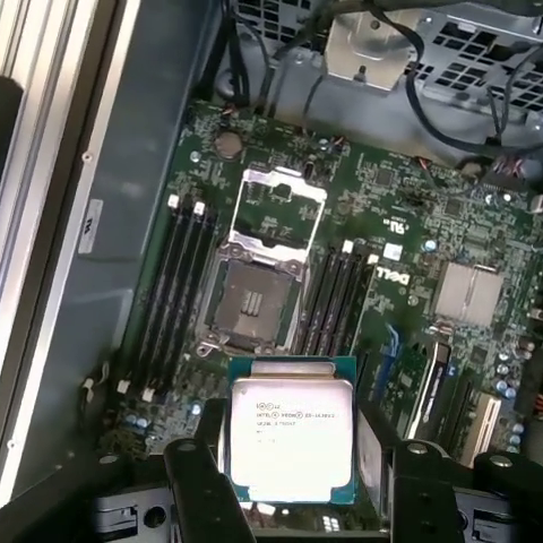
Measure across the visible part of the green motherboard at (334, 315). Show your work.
True span ≈ 31.0 cm
Edge pixels: (141, 272), (528, 359)
Apparent span = √((528 - 141)² + (359 - 272)²) = 397 px
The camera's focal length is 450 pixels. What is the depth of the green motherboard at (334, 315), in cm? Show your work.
Distance from the camera = focal length × true span / apparent span = 450 × 31.0 / 397 = 35.1 cm
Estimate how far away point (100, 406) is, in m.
0.34
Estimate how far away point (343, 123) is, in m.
0.36
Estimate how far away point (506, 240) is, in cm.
34.7
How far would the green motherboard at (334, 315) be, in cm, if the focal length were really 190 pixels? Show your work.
Distance from the camera = focal length × true span / apparent span = 190 × 31.0 / 397 = 14.8 cm
